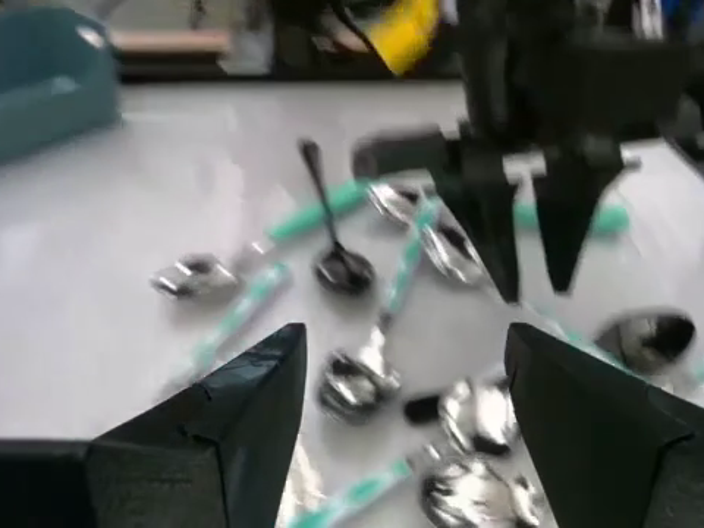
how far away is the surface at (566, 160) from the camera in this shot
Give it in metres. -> 0.238
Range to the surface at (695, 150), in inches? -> 24.5
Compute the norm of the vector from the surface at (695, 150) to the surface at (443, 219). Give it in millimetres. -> 495
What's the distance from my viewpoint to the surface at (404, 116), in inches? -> 19.0
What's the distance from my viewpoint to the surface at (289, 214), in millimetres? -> 363
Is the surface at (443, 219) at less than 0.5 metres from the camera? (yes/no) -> yes
